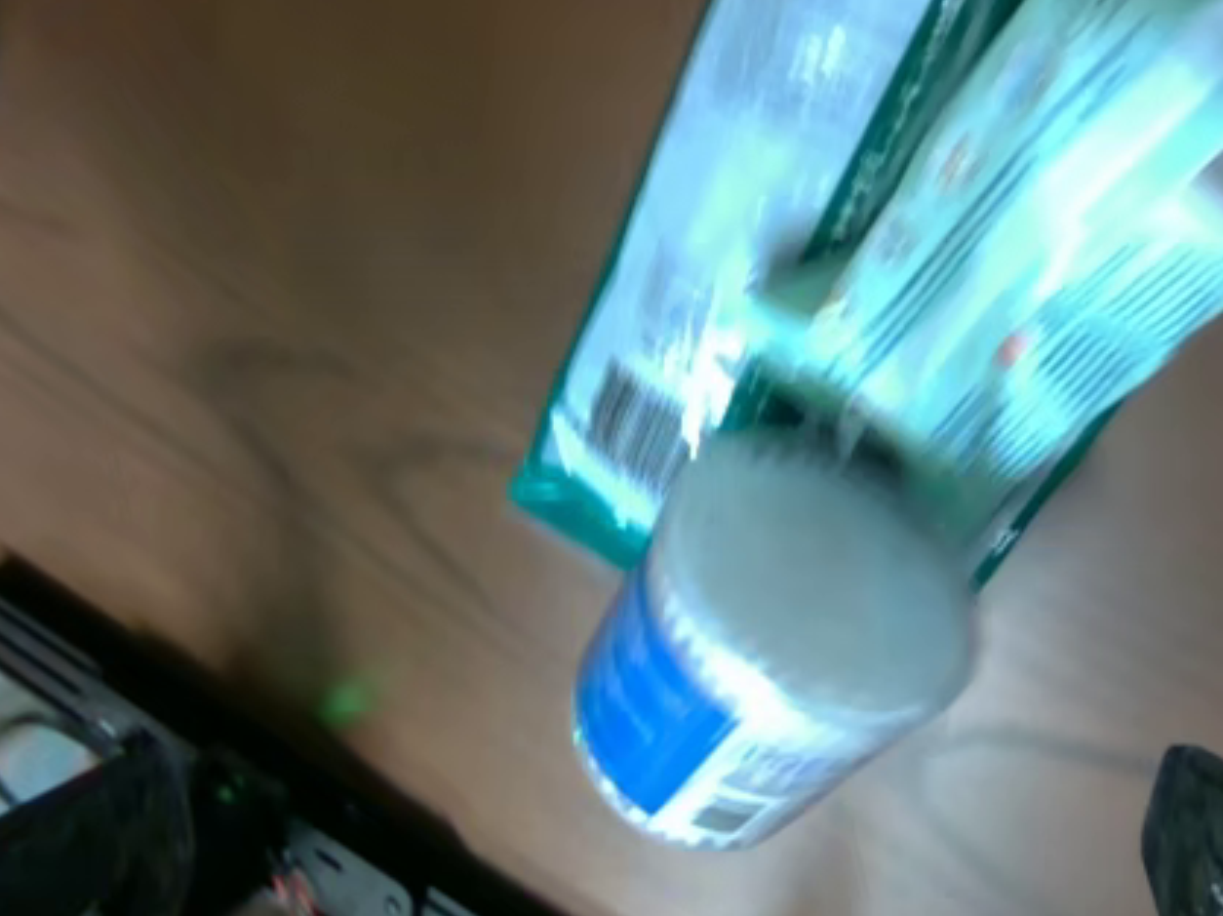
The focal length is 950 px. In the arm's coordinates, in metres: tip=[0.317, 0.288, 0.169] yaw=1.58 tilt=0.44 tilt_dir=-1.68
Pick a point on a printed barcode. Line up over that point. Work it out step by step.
Printed barcode: at (636, 428)
Where the gripper would land: (932, 423)
Error right in the image ≈ -0.087 m
Error up in the image ≈ -0.020 m
Image right, in the arm's axes = (cos(yaw), sin(yaw)) = (cos(1.58), sin(1.58)) = (-0.009, 1.000)
Image up, in the arm's axes = (-sin(yaw), cos(yaw)) = (-1.000, -0.009)
Move = error right * image right + error up * image up = -0.087 * (-0.009, 1.000) + (-0.020) * (-1.000, -0.009) = (0.021, -0.087) m
Goal = tip + move = (0.317, 0.288) + (0.021, -0.087) = (0.338, 0.201) m
Distance to move = sqrt(0.021^2 + (-0.087)^2) = 0.089 m
Lined up before moving (within 0.02 m)? 0.089 >= 0.02, so no
